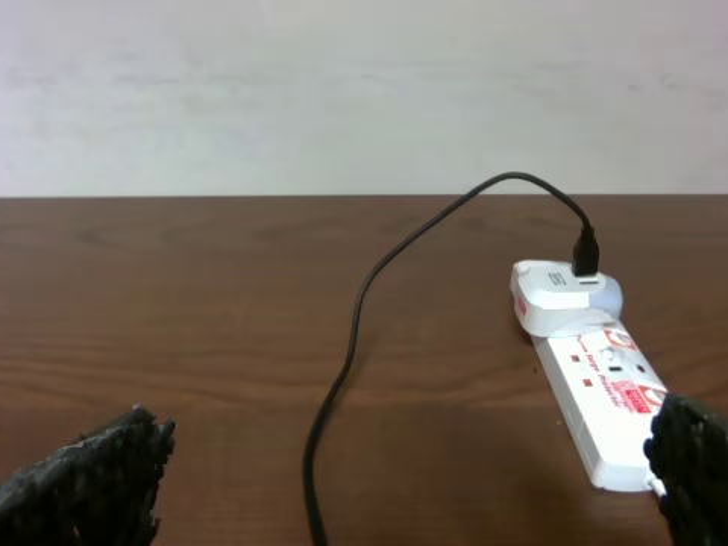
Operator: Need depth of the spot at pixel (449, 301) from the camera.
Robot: 419mm
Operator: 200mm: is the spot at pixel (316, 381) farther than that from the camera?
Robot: yes
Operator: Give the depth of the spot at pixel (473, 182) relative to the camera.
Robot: 608mm
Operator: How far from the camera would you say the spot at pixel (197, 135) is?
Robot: 589mm
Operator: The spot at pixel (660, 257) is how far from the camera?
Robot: 473mm
